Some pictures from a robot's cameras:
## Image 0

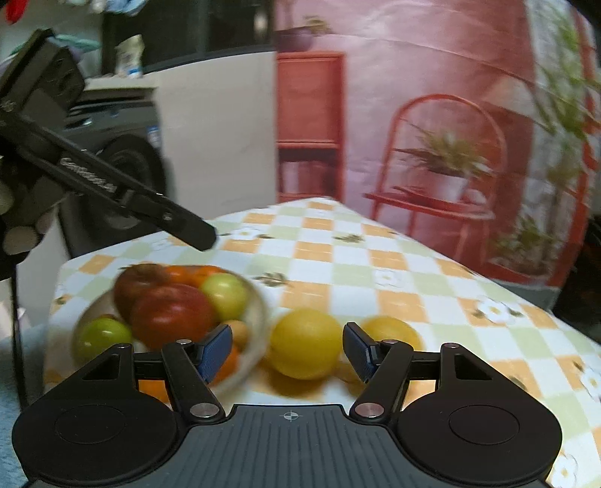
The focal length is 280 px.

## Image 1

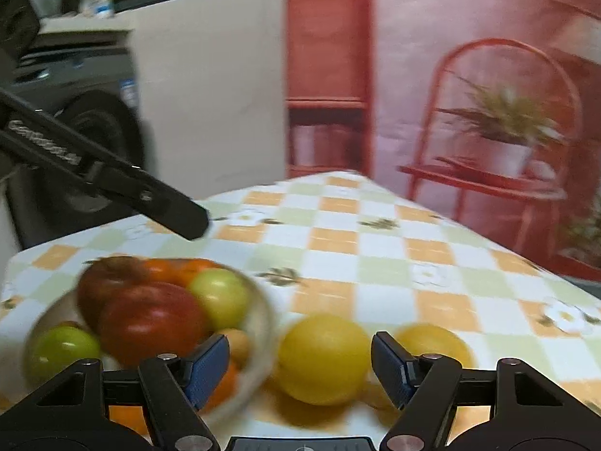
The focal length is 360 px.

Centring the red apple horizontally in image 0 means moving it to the right.
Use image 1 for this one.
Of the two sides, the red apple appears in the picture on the left.
